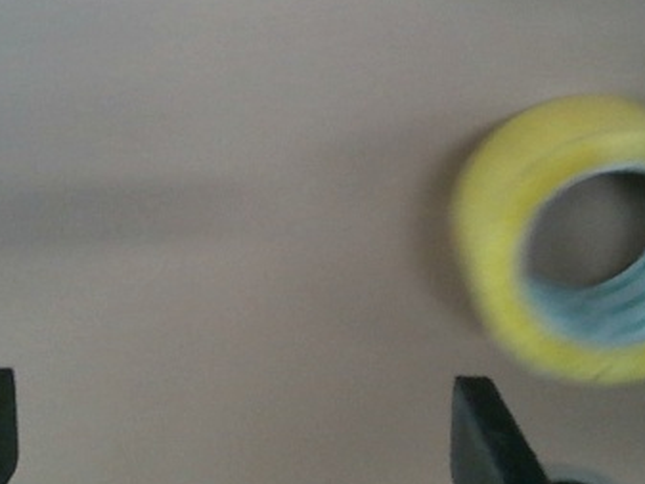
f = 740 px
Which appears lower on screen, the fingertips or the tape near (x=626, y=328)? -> the fingertips
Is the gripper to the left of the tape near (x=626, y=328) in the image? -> yes
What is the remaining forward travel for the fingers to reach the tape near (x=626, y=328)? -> 14.4cm
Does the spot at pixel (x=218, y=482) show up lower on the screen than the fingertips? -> yes
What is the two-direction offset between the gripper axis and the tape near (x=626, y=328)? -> right by 15.5cm, down by 3.2cm
